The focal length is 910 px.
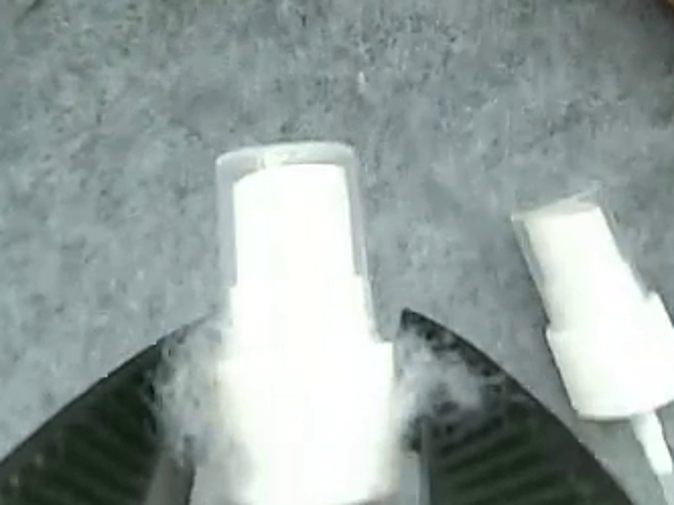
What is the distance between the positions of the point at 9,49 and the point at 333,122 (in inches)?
2.49

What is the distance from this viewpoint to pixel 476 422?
0.11 m

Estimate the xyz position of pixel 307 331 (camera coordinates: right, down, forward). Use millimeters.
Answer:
(-3, 9, 100)

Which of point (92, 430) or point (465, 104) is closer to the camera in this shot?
point (92, 430)

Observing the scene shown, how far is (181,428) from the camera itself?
11.2cm

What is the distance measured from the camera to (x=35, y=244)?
0.17 meters

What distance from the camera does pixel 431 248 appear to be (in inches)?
7.23

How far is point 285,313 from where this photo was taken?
10.0cm

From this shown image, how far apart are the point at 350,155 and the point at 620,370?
0.06 m

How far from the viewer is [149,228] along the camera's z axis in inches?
6.91

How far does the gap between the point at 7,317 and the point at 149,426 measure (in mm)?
76

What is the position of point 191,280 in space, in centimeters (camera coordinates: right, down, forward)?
(-2.8, 0.6, 17.8)

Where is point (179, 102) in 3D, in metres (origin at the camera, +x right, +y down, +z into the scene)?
(-0.030, -0.029, 0.173)

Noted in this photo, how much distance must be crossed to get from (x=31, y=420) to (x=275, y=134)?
0.07m

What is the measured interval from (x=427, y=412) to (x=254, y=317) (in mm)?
24

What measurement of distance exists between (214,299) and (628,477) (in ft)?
0.30

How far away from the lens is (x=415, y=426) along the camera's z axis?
0.11 meters

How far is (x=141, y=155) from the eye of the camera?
0.17 metres

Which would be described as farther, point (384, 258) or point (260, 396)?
point (384, 258)

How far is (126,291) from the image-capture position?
177 millimetres

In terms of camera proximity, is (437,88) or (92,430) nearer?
(92,430)
